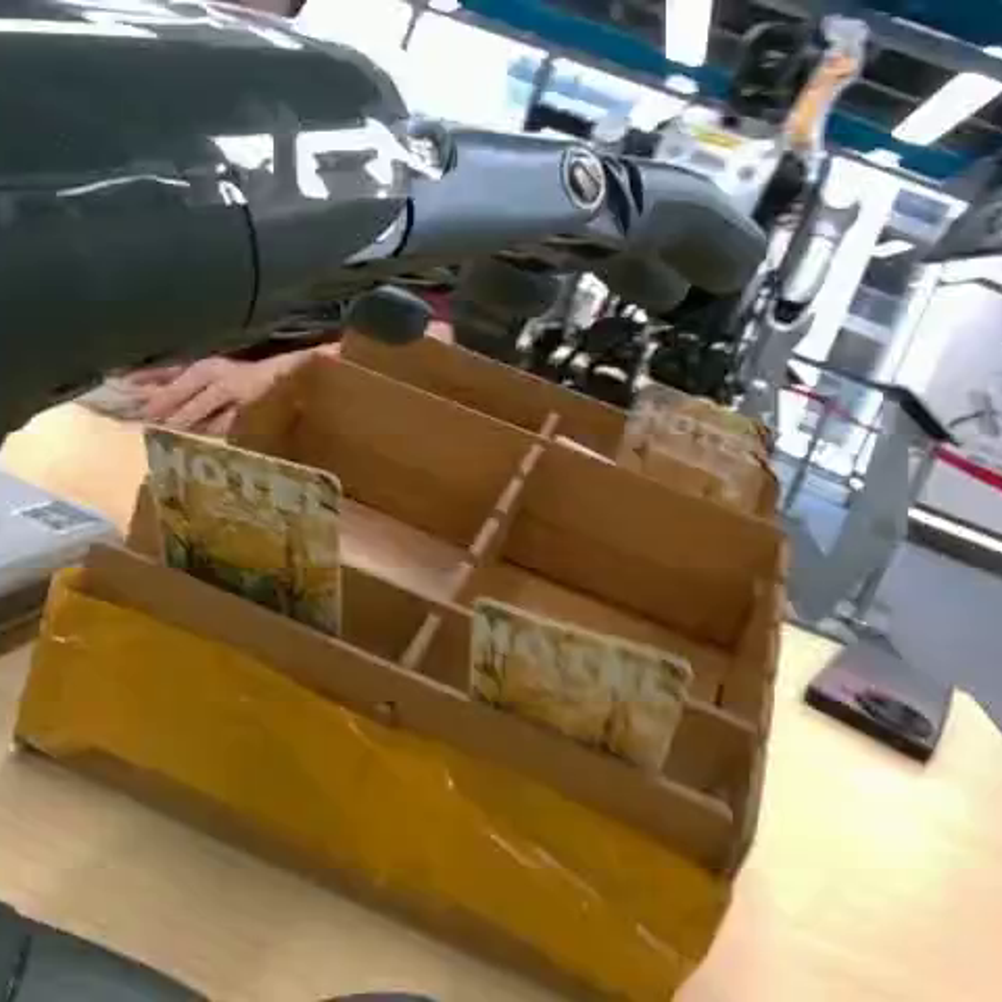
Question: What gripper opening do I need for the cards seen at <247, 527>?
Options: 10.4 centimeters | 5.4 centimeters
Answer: 5.4 centimeters

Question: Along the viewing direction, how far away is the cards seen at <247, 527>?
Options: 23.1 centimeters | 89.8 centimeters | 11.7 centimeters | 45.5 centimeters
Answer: 23.1 centimeters

